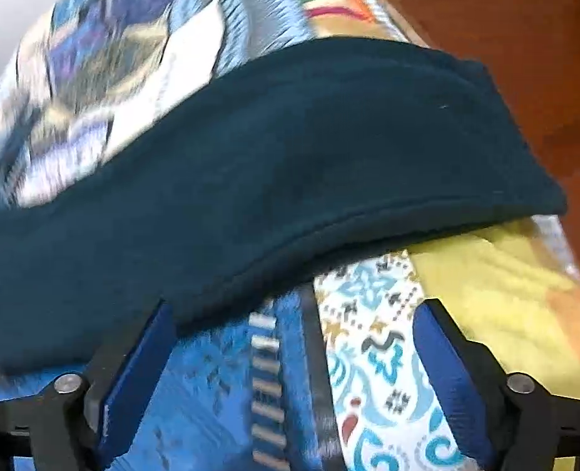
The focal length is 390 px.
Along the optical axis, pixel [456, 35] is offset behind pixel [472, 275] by 81 cm.
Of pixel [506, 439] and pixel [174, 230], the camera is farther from pixel [174, 230].
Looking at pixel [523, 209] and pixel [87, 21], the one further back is pixel [87, 21].
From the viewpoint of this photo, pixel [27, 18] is 123 cm away.
